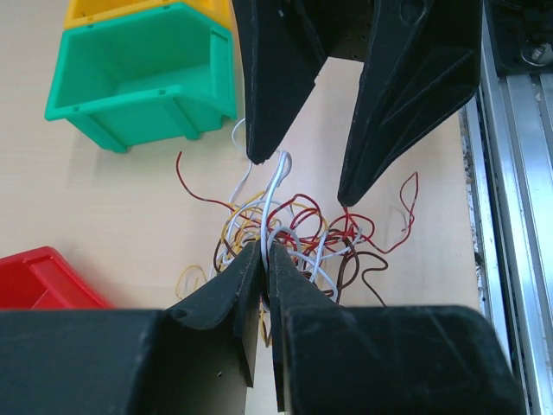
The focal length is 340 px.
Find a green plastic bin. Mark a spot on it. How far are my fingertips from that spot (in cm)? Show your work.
Where the fingertips would meet: pixel (265, 249), depth ≈ 14.9 cm
Green plastic bin: pixel (144, 77), depth ≈ 42.5 cm
Forward = object depth - fingertip depth = 42.5 - 14.9 = 27.6 cm
Right of the fingertips ≈ -16.4 cm
Down from the fingertips ≈ -18.7 cm
Straight-line distance = √(forward² + right² + down²) = √(27.6² + (-16.4)² + (-18.7)²) = 37.2 cm
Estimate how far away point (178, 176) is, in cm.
36.8
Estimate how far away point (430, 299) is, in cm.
28.0
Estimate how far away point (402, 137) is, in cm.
14.9
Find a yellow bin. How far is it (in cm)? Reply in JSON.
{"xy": [83, 12], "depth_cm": 39.0}
